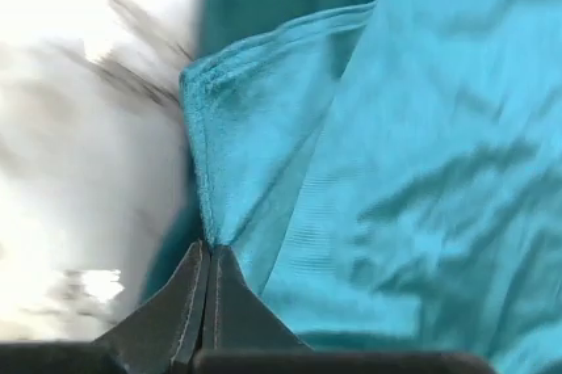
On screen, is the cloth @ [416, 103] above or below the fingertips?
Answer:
In the picture, the cloth @ [416, 103] is above the fingertips.
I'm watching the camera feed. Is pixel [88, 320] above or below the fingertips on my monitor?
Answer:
Pixel [88, 320] appears below the fingertips in the photo.
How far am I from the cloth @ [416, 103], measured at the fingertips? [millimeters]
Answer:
Distance is 157 millimeters.
